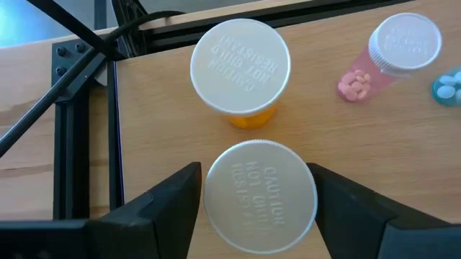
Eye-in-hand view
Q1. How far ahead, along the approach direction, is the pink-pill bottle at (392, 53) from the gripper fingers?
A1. Roughly 7 millimeters ahead of the tips.

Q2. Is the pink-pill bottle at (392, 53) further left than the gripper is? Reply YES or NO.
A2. NO

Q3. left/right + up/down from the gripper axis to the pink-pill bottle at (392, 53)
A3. Move 58 millimeters right and 53 millimeters up.

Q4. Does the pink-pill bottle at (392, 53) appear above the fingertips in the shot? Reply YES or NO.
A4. YES.

